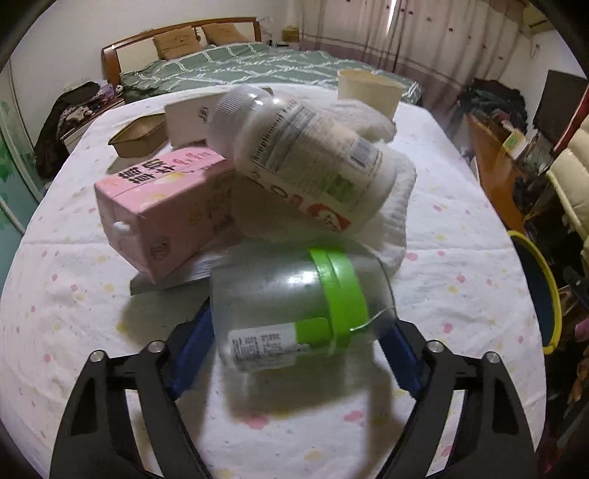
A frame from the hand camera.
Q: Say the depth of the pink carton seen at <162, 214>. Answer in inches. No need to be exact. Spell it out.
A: Three inches
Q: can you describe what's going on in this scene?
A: a black gripper is reaching over a table covered with a white spotted cloth, with a clear container with a bright green stripe right in front of it. behind that there's a pile of stuff including a pink carton, a white bottle and a pale cup. the room behind has a bed, curtains and a cluttered desk on the right.
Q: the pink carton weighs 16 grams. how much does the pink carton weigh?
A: the pink carton weighs 16 grams.
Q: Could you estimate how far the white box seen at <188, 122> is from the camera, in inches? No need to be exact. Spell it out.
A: Four inches
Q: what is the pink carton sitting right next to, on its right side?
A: a white bottle with a label
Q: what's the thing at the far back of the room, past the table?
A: it's a bed with a green patterned cover and a wooden headboard.
